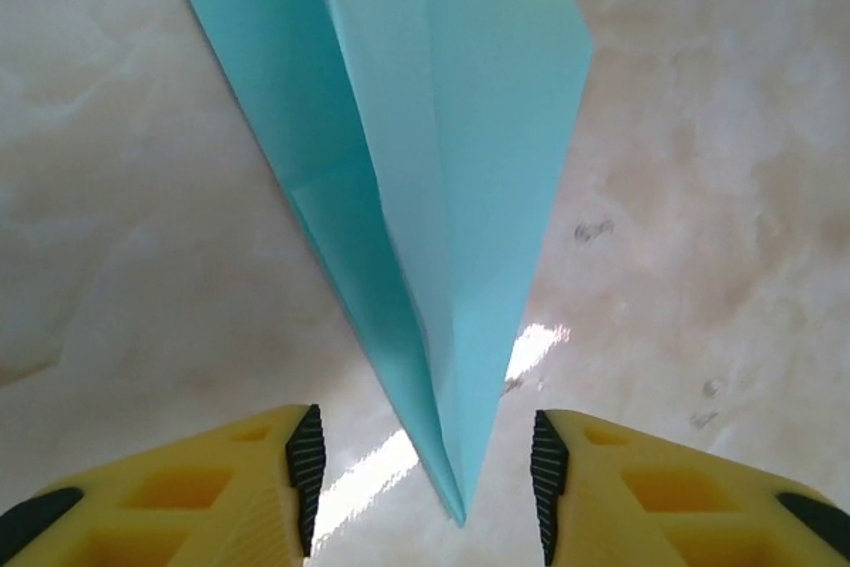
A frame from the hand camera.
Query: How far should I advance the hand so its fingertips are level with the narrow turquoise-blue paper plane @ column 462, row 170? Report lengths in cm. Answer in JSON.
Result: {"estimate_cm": 7.1}
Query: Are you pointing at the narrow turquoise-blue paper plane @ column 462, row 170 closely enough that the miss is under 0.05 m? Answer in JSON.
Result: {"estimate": true}
